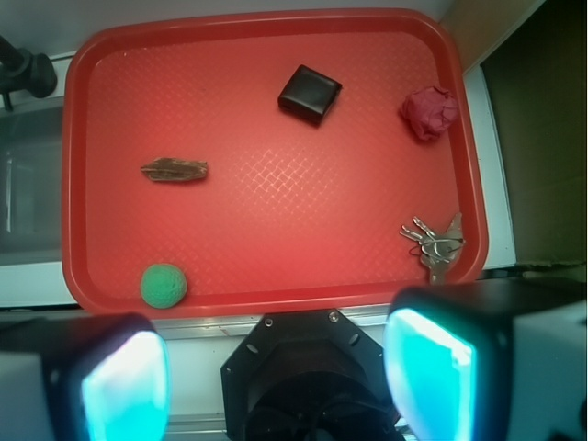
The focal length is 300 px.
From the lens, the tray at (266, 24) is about 12.2 inches away.
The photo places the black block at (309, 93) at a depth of 11.4 inches.
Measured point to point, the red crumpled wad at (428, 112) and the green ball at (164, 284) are 11.6 inches apart.
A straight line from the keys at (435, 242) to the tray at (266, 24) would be 11.1 inches long.
